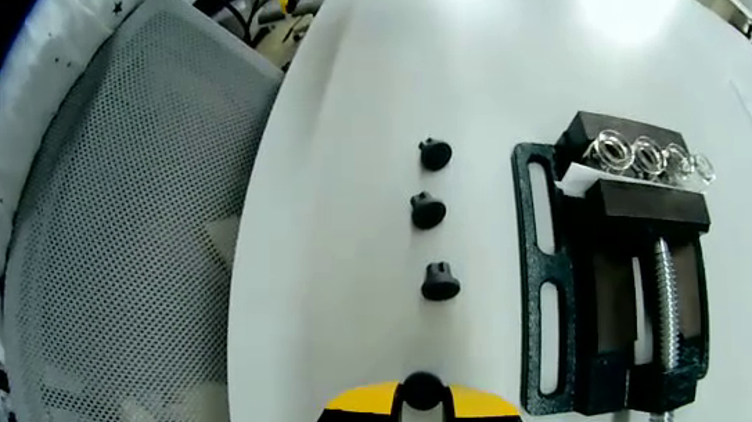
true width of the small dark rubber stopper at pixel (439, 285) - 1.6 centimeters
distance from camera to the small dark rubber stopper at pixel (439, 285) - 13.5 centimeters
